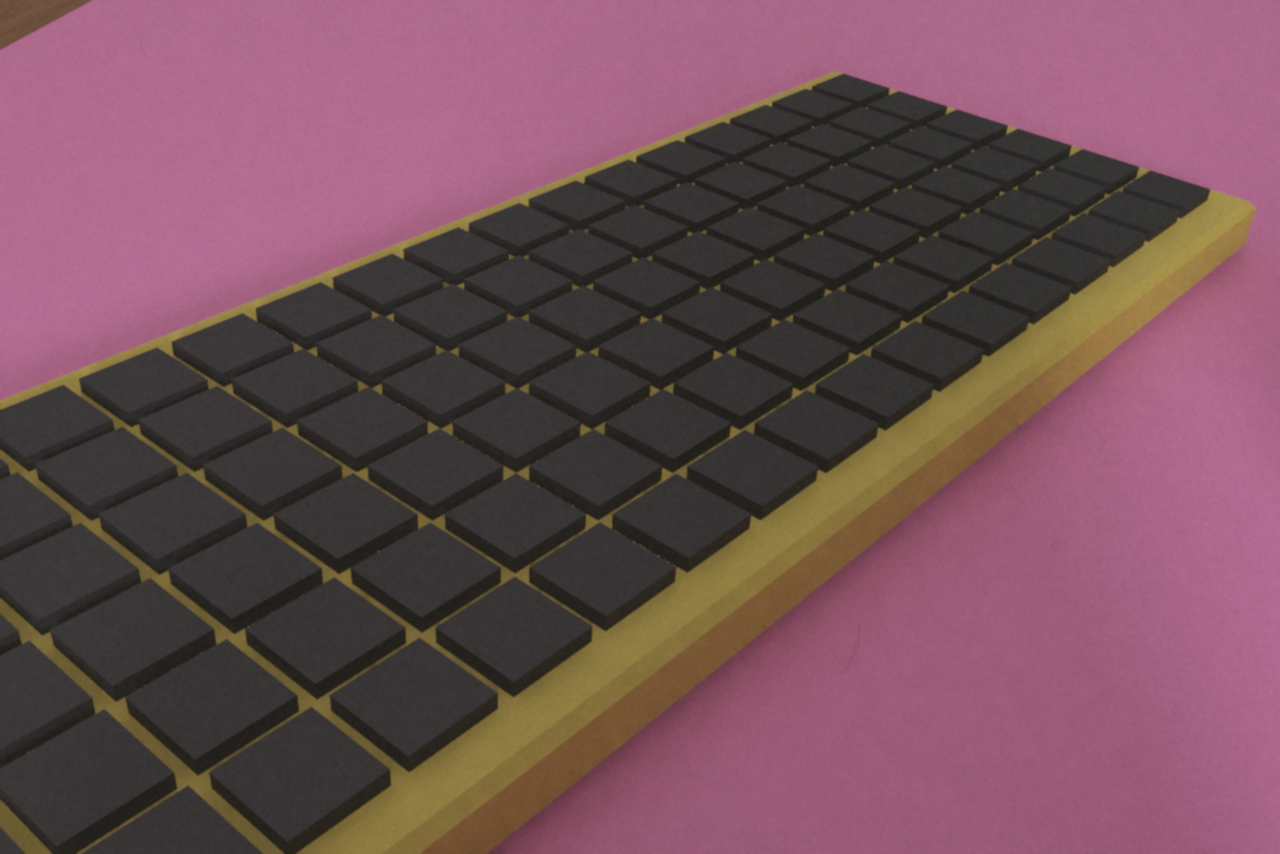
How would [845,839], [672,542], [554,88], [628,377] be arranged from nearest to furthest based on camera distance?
[845,839] → [672,542] → [628,377] → [554,88]

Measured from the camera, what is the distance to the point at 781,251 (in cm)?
30.8

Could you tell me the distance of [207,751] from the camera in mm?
179

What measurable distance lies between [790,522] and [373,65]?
0.27 meters

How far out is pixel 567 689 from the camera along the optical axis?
7.71 inches

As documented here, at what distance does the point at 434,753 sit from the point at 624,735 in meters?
0.03

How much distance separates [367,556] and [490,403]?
0.04 m

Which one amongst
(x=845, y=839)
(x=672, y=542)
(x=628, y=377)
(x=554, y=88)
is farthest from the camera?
(x=554, y=88)

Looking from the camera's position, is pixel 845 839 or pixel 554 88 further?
pixel 554 88

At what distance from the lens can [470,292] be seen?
285 millimetres

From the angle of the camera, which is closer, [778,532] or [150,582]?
[150,582]

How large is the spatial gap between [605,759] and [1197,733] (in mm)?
91

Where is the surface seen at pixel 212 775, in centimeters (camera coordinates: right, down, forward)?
(-5.4, 4.4, 17.6)

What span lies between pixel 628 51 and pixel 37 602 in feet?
1.04

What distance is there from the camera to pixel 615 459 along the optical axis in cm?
23.8

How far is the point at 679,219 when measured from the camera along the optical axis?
321 millimetres

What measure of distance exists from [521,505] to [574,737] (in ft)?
0.15

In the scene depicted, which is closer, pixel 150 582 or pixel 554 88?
pixel 150 582

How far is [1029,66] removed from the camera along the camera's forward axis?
0.47 metres

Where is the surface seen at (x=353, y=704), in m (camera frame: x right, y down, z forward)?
(-0.038, 0.037, 0.187)

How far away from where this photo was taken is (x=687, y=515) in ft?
0.74

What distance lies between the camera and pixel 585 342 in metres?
0.27

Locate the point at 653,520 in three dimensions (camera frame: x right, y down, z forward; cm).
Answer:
(0.2, 1.5, 22.4)
